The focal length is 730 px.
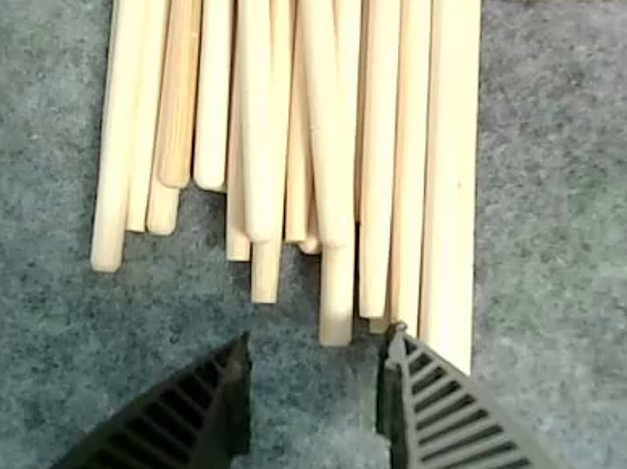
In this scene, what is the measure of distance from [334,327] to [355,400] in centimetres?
1.5

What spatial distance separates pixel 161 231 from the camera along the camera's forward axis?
0.14 m

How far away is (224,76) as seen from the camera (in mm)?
134

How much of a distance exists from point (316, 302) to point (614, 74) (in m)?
0.07

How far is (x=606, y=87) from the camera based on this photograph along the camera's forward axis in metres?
0.14

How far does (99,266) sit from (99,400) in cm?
2.6

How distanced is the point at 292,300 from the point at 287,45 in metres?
0.05

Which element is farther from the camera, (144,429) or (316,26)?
(316,26)

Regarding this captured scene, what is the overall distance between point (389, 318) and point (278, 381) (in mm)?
24

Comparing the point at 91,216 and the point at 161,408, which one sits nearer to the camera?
the point at 161,408

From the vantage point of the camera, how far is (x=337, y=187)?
127 millimetres

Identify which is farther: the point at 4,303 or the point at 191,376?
the point at 4,303

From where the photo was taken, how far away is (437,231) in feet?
0.42

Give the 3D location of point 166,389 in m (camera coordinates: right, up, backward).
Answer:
(-0.023, -0.024, -0.113)

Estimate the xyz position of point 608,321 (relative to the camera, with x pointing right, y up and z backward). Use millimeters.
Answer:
(52, -15, -130)

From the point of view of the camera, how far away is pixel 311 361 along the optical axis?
0.440ft

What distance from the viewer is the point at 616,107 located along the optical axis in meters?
0.13

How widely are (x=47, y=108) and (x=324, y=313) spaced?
0.07 m

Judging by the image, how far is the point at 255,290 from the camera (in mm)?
130

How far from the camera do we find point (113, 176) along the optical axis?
0.13m

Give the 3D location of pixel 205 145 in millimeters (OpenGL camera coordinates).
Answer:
(-20, 16, -132)
